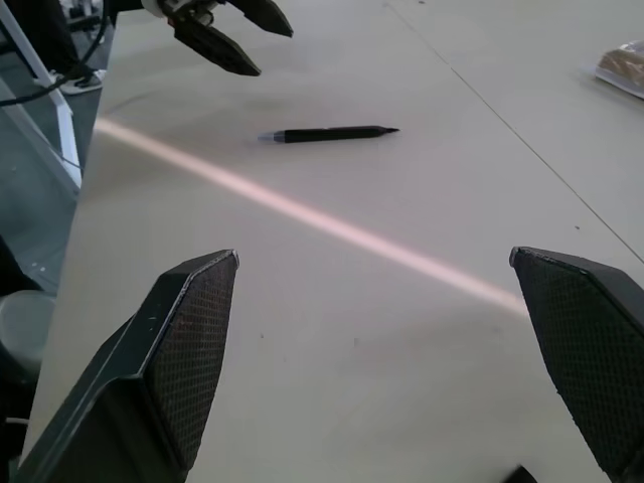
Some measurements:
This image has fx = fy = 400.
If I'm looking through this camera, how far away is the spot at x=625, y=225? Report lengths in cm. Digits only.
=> 28.9
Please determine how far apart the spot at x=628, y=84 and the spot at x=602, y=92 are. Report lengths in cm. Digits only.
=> 2.1
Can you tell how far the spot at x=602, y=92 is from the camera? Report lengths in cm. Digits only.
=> 40.4
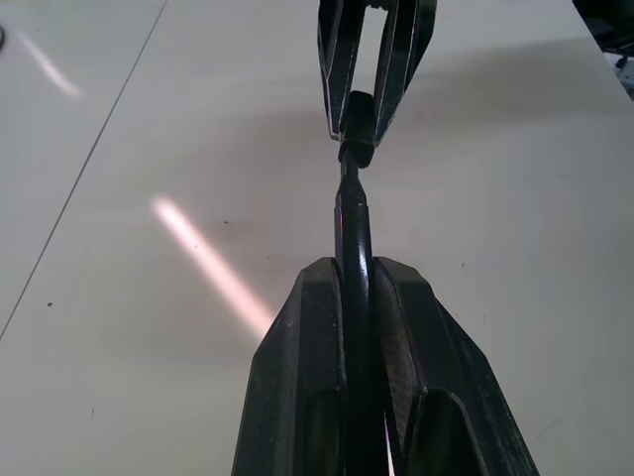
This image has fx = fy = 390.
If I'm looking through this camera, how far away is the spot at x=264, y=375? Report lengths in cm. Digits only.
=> 6.3
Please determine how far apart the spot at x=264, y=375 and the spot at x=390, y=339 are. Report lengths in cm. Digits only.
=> 2.4
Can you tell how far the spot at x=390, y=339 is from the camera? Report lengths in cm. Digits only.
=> 7.1
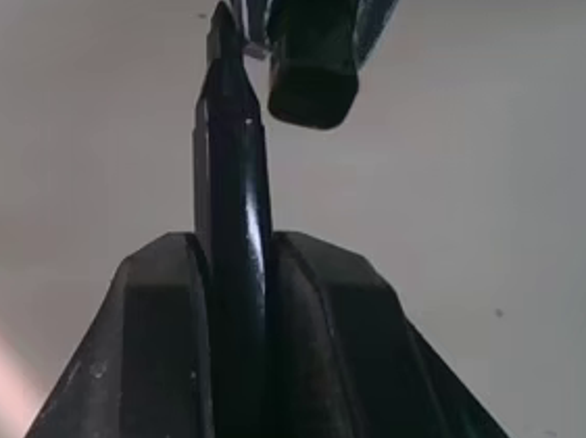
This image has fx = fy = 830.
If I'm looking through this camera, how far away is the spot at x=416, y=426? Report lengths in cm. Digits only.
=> 6.7
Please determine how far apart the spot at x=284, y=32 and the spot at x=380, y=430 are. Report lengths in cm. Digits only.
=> 5.9
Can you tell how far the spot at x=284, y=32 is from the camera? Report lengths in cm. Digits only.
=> 10.8
